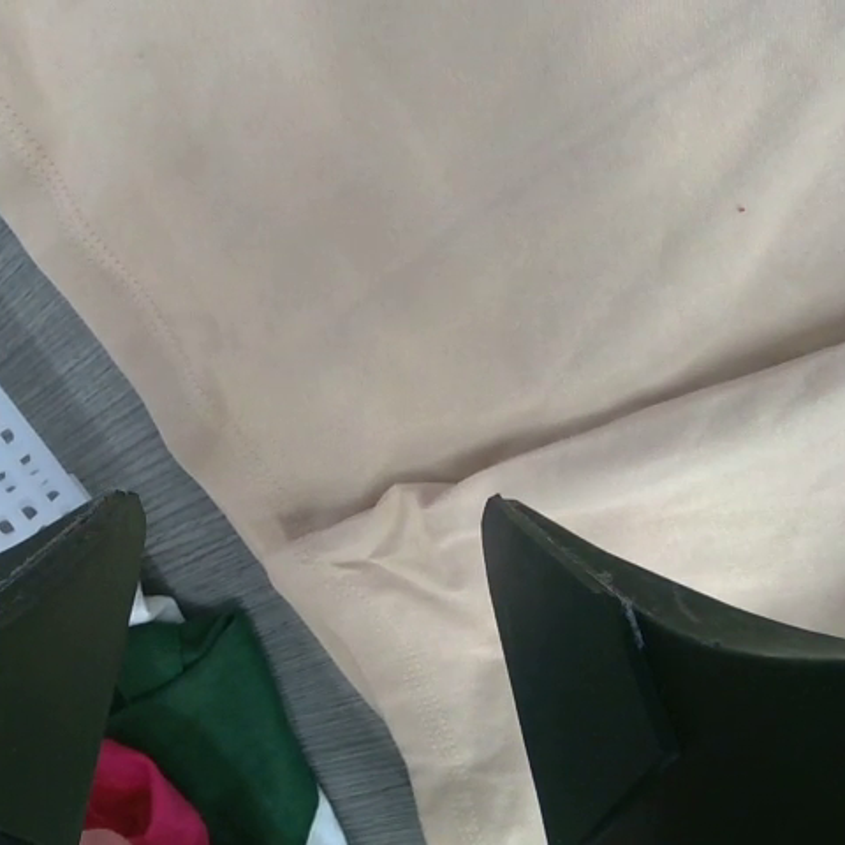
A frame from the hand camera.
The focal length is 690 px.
With respect to the fingers, the red cloth at [136, 805] is located on the left.
With respect to the fingers, the tan cloth at [393, 250] is located on the right.
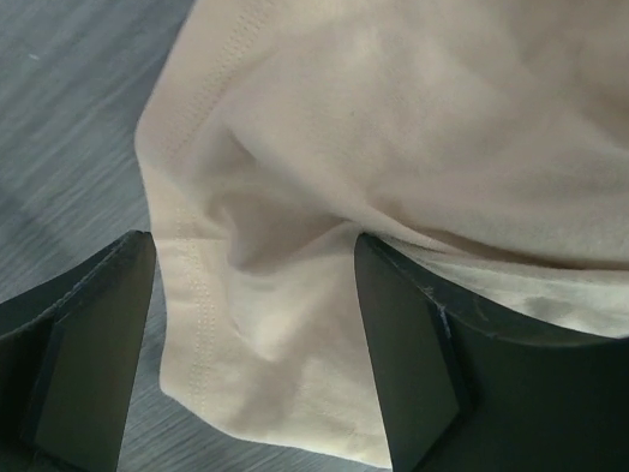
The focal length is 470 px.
With respect to the fingers, the tan cloth at [413, 70] is located on the right.
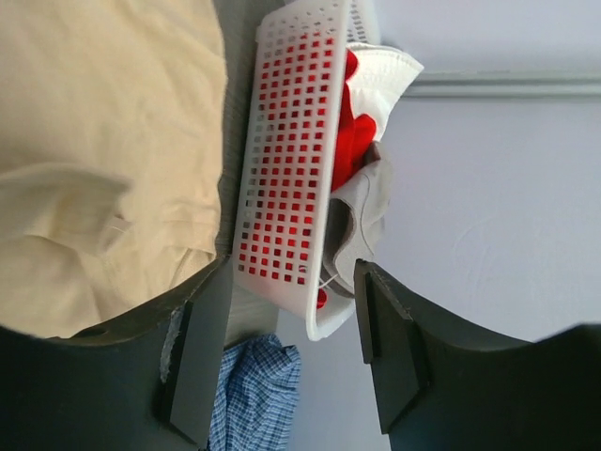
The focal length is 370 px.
With respect to the fingers, the tan cloth at [114, 84] is located on the left.
